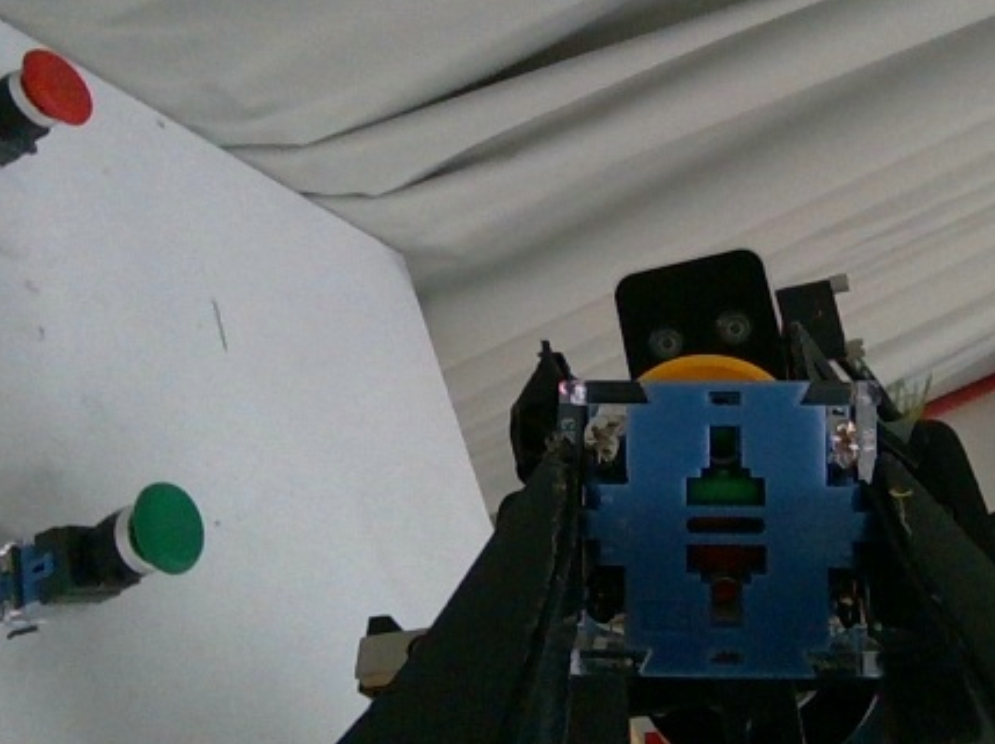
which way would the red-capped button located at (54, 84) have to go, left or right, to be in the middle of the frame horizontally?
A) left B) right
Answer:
B
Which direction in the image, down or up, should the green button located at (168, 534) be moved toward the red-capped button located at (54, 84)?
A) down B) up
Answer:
B
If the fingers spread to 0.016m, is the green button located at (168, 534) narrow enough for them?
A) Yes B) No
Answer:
B
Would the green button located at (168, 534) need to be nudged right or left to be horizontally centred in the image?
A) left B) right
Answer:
B
